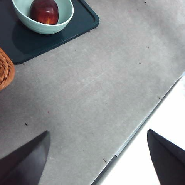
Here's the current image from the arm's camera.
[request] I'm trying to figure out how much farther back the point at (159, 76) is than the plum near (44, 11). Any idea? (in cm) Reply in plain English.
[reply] Around 12.3 cm deeper.
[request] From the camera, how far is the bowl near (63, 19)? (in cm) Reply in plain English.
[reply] The depth is 39.6 cm.
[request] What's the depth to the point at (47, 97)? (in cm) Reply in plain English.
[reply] Estimated at 34.4 cm.
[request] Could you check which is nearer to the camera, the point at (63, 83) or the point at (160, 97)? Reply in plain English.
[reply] The closer one is the point at (63, 83).
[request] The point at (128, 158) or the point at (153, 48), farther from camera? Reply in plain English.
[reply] The farther one is the point at (153, 48).
